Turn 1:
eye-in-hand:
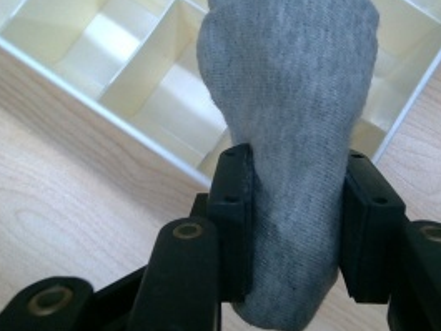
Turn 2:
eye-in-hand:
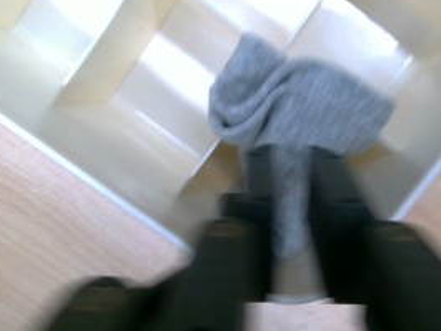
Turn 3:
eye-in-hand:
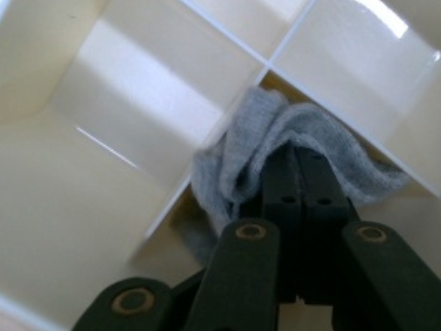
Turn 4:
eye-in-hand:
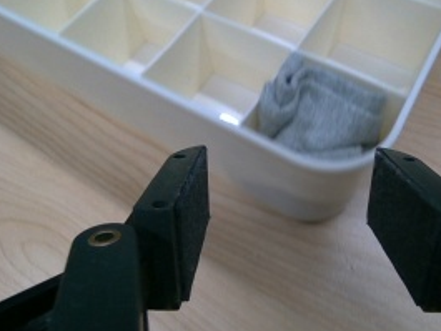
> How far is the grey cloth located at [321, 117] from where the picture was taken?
16 centimeters
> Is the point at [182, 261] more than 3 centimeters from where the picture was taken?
Yes
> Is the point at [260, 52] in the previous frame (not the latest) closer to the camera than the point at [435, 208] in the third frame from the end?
Yes
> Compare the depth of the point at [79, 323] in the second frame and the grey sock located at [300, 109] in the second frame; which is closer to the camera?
The point at [79, 323] in the second frame
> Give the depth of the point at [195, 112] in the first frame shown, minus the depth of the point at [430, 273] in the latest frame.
15 centimeters
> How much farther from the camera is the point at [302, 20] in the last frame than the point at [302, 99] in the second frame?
14 centimeters
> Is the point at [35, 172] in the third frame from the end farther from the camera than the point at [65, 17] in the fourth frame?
No
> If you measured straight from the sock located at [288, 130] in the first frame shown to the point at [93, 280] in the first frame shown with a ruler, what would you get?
17 centimeters
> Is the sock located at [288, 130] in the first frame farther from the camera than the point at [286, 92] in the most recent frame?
No
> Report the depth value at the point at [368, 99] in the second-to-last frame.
13 centimeters
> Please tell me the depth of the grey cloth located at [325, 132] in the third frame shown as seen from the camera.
9 centimeters
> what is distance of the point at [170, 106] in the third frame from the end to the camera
18 centimeters
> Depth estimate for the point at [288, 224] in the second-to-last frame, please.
8 centimeters
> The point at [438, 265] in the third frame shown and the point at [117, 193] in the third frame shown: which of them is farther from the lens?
The point at [117, 193] in the third frame shown
